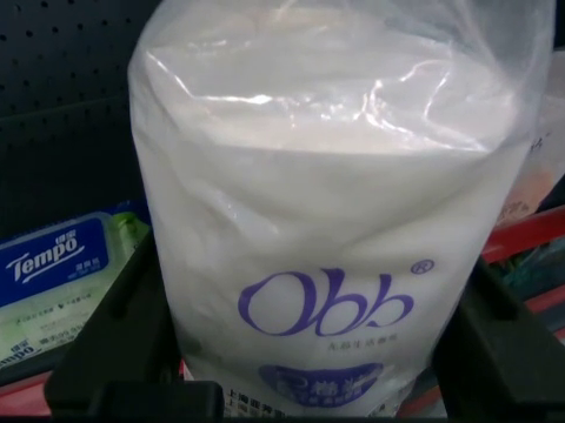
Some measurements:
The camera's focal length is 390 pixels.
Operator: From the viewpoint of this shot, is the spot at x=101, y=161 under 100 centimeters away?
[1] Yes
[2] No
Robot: [1] Yes
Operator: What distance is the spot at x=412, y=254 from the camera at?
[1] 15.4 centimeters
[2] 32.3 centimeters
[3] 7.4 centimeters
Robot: [3] 7.4 centimeters
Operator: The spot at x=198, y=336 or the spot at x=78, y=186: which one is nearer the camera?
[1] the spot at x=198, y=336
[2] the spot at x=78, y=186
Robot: [1] the spot at x=198, y=336
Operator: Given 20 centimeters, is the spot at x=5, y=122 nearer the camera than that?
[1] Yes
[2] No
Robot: [2] No
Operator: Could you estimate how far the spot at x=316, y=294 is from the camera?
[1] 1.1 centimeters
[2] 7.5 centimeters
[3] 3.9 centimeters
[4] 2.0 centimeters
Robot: [2] 7.5 centimeters
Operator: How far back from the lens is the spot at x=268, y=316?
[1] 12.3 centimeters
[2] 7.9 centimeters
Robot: [2] 7.9 centimeters
